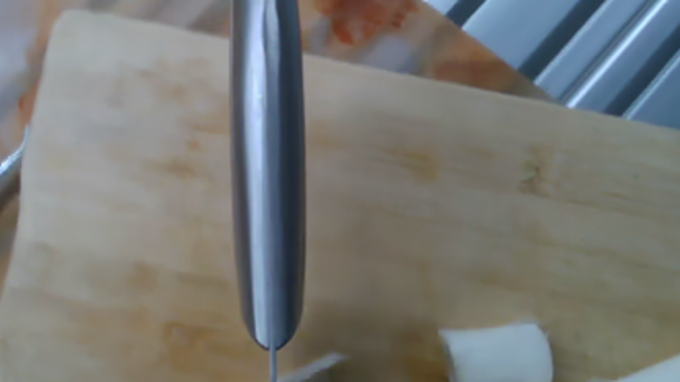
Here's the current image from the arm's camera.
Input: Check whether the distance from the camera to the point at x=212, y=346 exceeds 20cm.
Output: Yes
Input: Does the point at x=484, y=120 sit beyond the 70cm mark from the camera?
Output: No
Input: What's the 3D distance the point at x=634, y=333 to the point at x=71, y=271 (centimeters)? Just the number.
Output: 22.7
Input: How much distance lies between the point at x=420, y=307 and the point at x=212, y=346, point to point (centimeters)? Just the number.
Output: 8.5
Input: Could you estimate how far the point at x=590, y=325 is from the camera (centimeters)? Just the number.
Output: 30.4
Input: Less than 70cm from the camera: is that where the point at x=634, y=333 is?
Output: Yes
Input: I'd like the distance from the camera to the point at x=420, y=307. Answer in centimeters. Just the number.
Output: 29.9
